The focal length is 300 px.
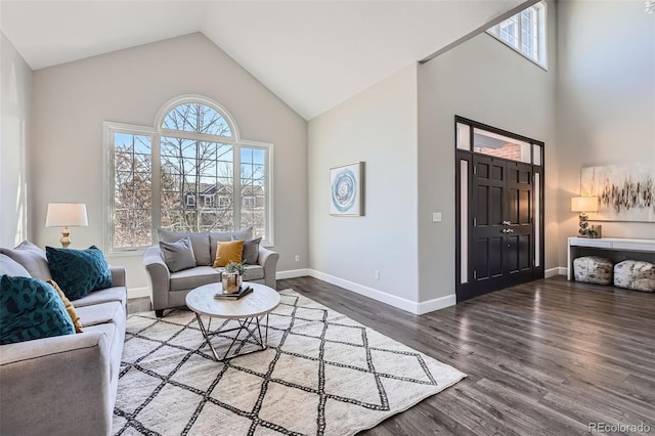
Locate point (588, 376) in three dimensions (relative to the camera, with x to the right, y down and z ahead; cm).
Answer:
(190, 115, 221)

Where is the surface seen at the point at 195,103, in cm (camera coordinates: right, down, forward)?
(-209, -181, 484)

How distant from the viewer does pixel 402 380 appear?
7.04ft

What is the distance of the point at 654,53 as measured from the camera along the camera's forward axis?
191 inches

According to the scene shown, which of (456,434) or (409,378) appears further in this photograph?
(409,378)

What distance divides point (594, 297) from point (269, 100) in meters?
5.87

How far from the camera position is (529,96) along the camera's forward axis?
17.4ft

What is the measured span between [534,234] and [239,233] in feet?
16.5

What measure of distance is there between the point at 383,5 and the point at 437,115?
1.37 m

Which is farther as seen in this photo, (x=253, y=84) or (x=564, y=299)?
(x=253, y=84)

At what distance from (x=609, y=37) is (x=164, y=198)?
8.01m

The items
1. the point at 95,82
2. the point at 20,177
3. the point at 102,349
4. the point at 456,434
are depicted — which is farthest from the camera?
the point at 95,82

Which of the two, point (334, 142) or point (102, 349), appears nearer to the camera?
point (102, 349)

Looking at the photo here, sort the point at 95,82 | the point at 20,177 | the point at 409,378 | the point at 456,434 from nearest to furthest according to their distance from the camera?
the point at 456,434 < the point at 409,378 < the point at 20,177 < the point at 95,82

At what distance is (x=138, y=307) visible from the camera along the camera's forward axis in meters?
3.83

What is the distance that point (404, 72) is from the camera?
370 centimetres

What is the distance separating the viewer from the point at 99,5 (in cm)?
322

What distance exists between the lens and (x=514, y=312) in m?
3.63

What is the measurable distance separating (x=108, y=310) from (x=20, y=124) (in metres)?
2.77

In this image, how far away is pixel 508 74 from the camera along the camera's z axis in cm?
488

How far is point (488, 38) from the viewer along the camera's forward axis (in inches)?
178

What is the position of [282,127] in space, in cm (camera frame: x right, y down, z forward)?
(-81, -165, 555)

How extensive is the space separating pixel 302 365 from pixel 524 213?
182 inches
